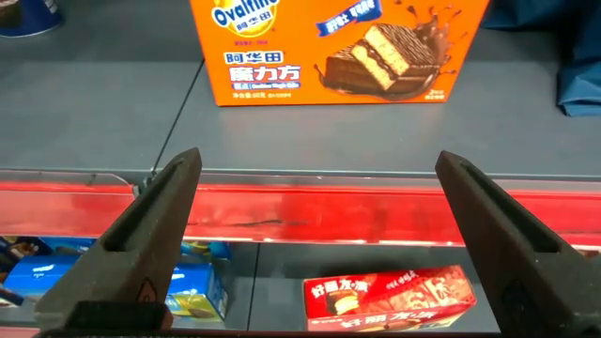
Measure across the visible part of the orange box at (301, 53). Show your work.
True size ~ 18.7 cm
Endpoints: (204, 53), (466, 53)
Size in the image = 466 - 204 = 262 px
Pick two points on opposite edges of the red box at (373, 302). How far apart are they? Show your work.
True size ~ 25.1 cm
Endpoints: (306, 309), (474, 294)
Size in the image = sqrt((474 - 306)**2 + (309 - 294)**2) = 169 px
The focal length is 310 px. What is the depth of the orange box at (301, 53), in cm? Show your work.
Distance from the camera = focal length * true size / size in the image = 310 * 18.7 / 262 = 22.1 cm
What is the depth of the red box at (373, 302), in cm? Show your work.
Distance from the camera = focal length * true size / size in the image = 310 * 25.1 / 169 = 46.0 cm
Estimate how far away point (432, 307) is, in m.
0.45
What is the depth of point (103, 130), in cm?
23.7
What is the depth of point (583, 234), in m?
0.20
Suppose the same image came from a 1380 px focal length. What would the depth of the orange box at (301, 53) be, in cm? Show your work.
Distance from the camera = focal length * true size / size in the image = 1380 * 18.7 / 262 = 98.5 cm
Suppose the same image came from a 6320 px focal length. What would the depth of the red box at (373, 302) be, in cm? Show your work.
Distance from the camera = focal length * true size / size in the image = 6320 * 25.1 / 169 = 938.7 cm
